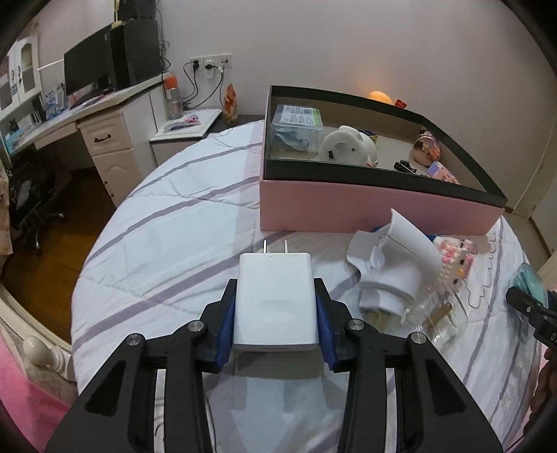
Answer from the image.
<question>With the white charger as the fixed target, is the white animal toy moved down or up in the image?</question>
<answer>down</answer>
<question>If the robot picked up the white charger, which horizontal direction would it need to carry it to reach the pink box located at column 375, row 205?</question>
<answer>right</answer>
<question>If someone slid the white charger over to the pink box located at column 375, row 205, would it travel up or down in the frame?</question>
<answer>up</answer>
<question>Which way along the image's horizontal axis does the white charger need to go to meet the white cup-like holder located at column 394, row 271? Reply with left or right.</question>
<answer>right</answer>
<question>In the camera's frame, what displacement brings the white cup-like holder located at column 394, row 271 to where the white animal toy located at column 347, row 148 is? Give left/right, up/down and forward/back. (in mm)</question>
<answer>3 to the left; 92 up; 63 forward</answer>
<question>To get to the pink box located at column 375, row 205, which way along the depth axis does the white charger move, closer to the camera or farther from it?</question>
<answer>farther</answer>
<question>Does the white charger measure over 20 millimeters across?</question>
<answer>yes</answer>
